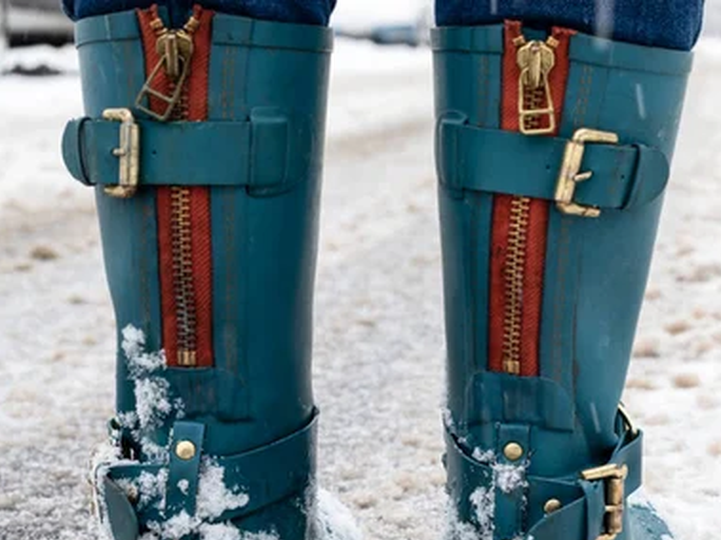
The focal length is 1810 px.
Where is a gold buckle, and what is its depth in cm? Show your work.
Position in the image: (124, 153)
Endpoints: (124, 109), (126, 196)
Size in pixels = √((126 − 124)² + (196 − 109)²) = 87 px
True size ≈ 4.6 cm
Distance = focal length × true size / size in pixels = 1810 × 4.6 / 87 = 95.7 cm
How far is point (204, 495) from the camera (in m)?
0.98
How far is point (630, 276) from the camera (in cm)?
98.5
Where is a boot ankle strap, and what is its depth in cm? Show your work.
Position in the image: (183, 482)
Endpoints: (96, 504), (314, 457)
Size in pixels = √((314 − 96)² + (504 − 457)²) = 223 px
True size ≈ 12.2 cm
Distance = focal length × true size / size in pixels = 1810 × 12.2 / 223 = 99.0 cm
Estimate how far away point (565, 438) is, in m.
0.99
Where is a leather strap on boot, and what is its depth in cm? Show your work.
Position in the image: (189, 151)
Endpoints: (63, 151), (309, 153)
Size in pixels = √((309 − 63)² + (153 − 151)²) = 246 px
True size ≈ 12.9 cm
Distance = focal length × true size / size in pixels = 1810 × 12.9 / 246 = 94.9 cm
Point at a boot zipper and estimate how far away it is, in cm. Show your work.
Position in the image: (179, 200)
Endpoints: (172, 29), (187, 364)
Size in pixels = √((187 − 172)² + (364 − 29)²) = 335 px
True size ≈ 17.8 cm
Distance = focal length × true size / size in pixels = 1810 × 17.8 / 335 = 96.2 cm
